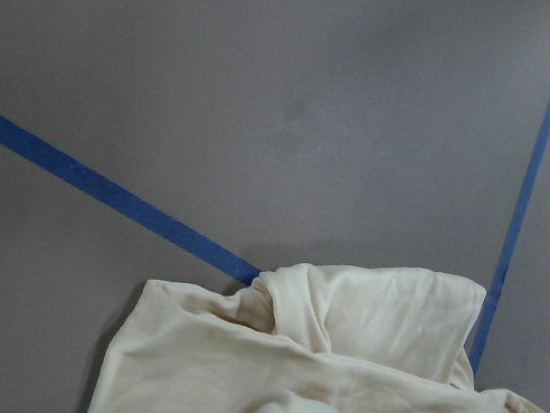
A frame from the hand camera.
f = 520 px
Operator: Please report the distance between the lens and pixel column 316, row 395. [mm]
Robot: 256 mm
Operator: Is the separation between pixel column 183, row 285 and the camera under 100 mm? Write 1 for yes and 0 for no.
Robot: 0
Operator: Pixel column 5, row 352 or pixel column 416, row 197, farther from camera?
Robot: pixel column 416, row 197
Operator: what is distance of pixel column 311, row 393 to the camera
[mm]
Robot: 255 mm
